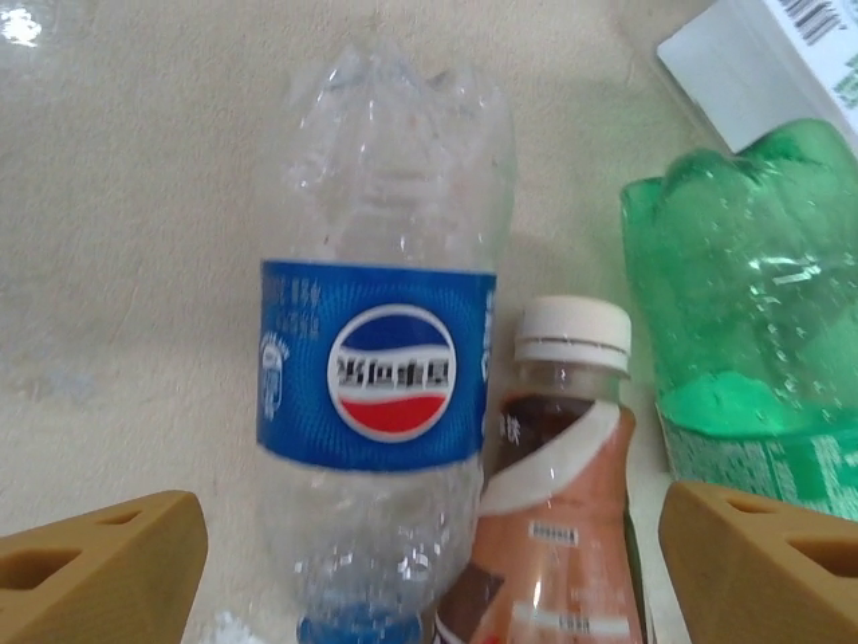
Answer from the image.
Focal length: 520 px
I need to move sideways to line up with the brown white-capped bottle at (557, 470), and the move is 3.2cm to the right.
